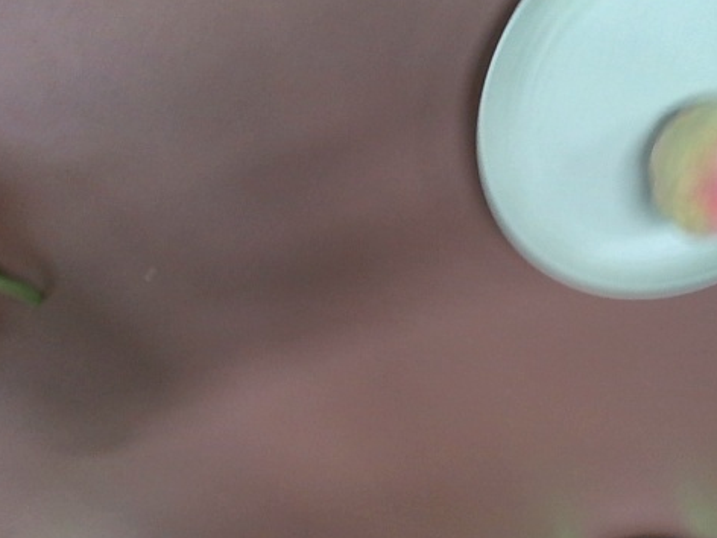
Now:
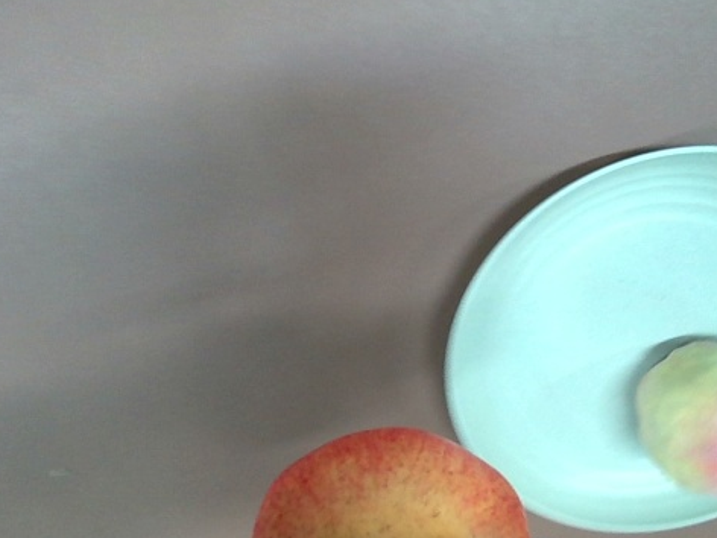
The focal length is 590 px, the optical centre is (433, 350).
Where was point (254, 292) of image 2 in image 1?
[305, 79]
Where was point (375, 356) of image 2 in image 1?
[415, 136]
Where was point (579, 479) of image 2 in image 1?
[600, 245]
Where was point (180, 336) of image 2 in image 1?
[244, 129]
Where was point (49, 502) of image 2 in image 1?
[147, 297]
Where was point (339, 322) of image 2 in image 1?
[381, 104]
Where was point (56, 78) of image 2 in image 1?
out of view
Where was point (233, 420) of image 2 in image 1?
[295, 208]
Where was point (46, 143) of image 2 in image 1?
out of view
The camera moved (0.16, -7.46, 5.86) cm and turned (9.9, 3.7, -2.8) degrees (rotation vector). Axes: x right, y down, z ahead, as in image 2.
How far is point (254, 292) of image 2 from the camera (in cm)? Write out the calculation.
Same point in image 1: (305, 79)
Lens distortion: small
With the camera's turn undone = (305, 79) rotated by (-9.9, -3.7, 2.8) degrees = (284, 185)
Disparity in y = 185 - 292 = -107 px
Pixels from centre = 185 - 350 = -165 px
Depth = (focal length * move down - pixels from centre * move ahead) / disparity = (590 * (-7.46) - (-165) * 5.86) / (-107) = (-4401.4 - (-966.9)) / (-107) = -3434.5 / (-107) = 32.1 cm
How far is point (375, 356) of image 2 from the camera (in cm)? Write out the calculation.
Same point in image 1: (415, 136)
Lens distortion: small
With the camera's turn undone = (415, 136) rotated by (-9.9, -3.7, 2.8) degrees = (386, 244)
Disparity in y = 244 - 356 = -112 px
Pixels from centre = 244 - 350 = -106 px
Depth = (focal length * move down - pixels from centre * move ahead) / disparity = (590 * (-7.46) - (-106) * 5.86) / (-112) = (-4401.4 - (-621.16)) / (-112) = -3780.24 / (-112) = 33.8 cm
